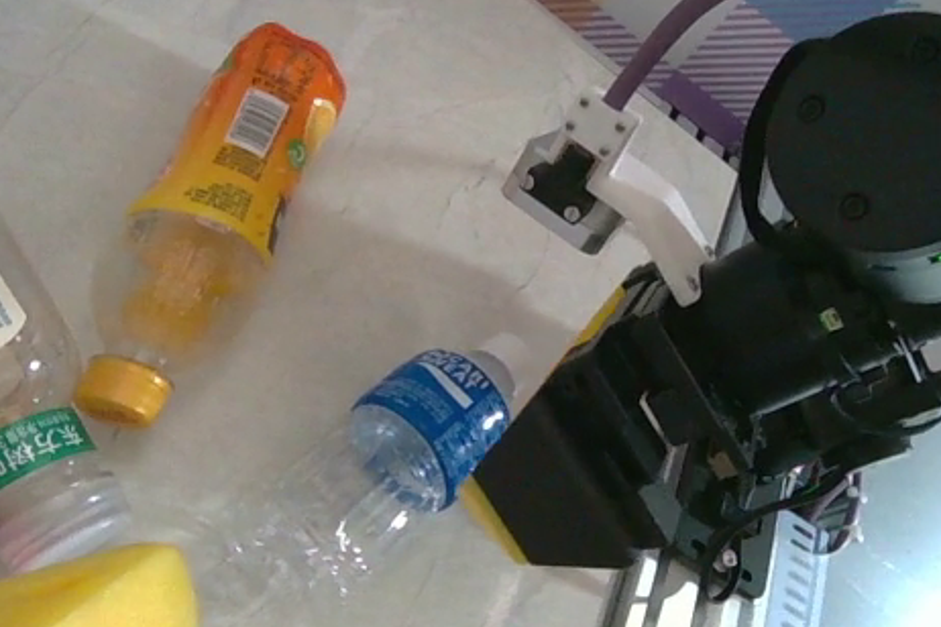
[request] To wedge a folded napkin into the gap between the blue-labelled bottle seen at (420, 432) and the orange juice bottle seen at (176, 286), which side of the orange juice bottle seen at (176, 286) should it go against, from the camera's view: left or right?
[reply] Right.
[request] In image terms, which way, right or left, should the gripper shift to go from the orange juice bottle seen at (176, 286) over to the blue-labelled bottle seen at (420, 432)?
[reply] Right.
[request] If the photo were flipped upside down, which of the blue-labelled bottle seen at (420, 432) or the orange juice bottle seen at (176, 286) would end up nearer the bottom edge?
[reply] The orange juice bottle.
